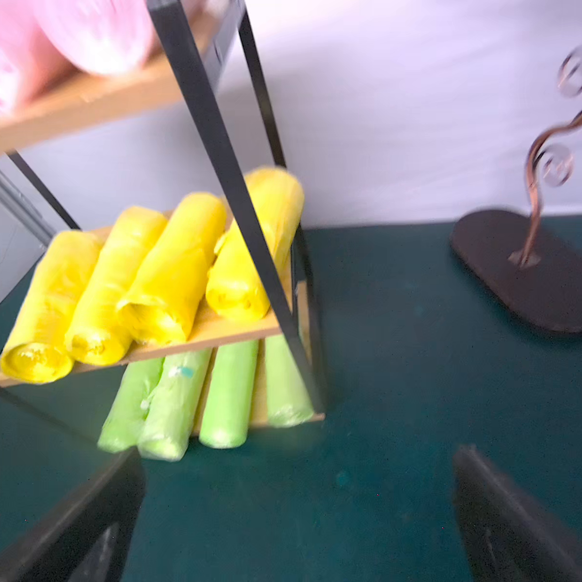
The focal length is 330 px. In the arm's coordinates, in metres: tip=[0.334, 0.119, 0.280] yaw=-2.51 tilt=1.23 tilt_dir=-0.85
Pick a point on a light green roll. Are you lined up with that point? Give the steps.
Light green roll: at (176, 395)
Spot straight below the gripper: (366, 571)
Offset right in the image ≈ -0.190 m
Offset up in the image ≈ 0.145 m
Image right, in the arm's axes = (cos(yaw), sin(yaw)) = (cos(-2.51), sin(-2.51)) = (-0.807, -0.590)
Image up, in the arm's axes = (-sin(yaw), cos(yaw)) = (0.590, -0.807)
Move = offset right × image right + offset up × image up = -0.190 × (-0.807, -0.590) + 0.145 × (0.590, -0.807) = (0.239, -0.005) m
Goal = tip + move = (0.334, 0.119) + (0.239, -0.005) = (0.573, 0.114) m
Distance to move = √(0.239² + (-0.005)²) = 0.239 m
Lined up (within 0.02 m)? 0.239 ≥ 0.02, so no
